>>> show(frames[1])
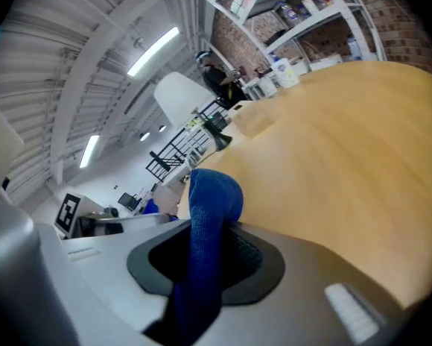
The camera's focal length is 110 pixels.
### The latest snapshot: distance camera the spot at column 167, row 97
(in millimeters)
About 334 millimeters.

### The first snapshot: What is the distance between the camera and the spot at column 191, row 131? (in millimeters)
About 2514 millimeters.

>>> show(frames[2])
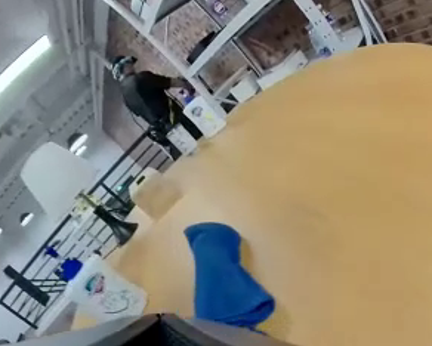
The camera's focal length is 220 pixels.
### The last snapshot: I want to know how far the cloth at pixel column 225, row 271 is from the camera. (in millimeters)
About 208 millimeters.

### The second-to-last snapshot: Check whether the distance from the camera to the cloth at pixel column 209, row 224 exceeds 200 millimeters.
No.

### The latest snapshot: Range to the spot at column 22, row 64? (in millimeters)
About 1660 millimeters.

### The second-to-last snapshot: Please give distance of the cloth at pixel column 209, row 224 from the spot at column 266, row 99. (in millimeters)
About 707 millimeters.

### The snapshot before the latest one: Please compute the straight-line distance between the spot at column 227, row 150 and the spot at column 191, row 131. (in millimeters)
About 2339 millimeters.

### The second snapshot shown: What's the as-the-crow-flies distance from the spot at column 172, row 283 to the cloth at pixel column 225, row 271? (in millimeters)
About 134 millimeters.

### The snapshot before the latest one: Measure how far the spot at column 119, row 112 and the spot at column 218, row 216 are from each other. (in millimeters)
About 4110 millimeters.

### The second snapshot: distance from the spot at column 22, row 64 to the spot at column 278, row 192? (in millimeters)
About 2663 millimeters.

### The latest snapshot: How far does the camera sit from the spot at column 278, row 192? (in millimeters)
About 305 millimeters.

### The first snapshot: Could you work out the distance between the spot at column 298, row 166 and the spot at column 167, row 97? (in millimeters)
About 442 millimeters.

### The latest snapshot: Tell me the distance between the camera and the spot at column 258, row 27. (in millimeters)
About 1559 millimeters.

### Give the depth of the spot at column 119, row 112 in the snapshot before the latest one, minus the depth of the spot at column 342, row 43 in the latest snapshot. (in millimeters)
1628 millimeters.

